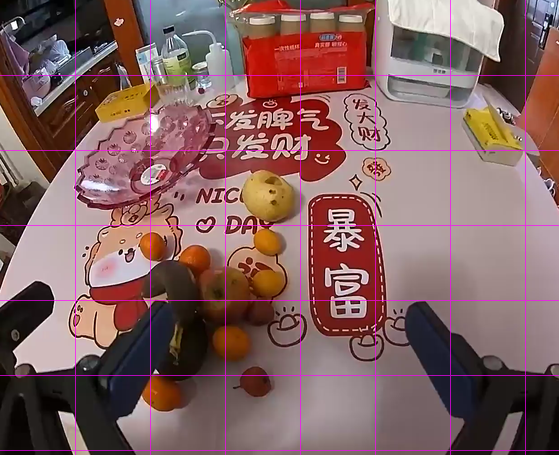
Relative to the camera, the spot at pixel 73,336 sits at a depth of 0.30 m.
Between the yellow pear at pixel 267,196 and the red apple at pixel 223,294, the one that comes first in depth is the red apple.
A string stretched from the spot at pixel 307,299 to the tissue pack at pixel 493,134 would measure 0.48 m.
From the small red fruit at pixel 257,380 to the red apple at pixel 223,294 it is 0.10 m.
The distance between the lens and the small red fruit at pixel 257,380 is 0.25 m.
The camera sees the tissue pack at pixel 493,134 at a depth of 0.40 m.
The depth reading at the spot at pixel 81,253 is 0.39 m.
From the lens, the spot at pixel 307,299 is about 0.32 m away.
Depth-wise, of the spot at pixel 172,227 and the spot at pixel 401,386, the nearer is the spot at pixel 401,386.
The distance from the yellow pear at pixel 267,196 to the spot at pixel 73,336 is 0.35 m.
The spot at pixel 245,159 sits 0.48 m from the camera.
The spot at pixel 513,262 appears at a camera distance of 0.31 m.
